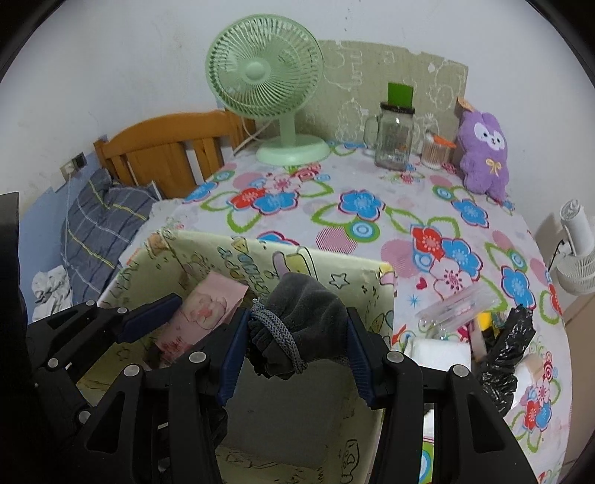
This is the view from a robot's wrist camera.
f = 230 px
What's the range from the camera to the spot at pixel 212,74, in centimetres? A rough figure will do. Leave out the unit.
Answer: 31
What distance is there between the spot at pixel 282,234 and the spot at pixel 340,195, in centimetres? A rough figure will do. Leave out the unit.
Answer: 13
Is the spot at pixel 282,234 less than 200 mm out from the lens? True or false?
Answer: false
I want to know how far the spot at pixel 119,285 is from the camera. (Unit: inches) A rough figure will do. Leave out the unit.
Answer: 6
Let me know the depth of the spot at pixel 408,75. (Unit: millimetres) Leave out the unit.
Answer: 367
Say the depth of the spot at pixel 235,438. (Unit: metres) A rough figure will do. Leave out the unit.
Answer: 0.14
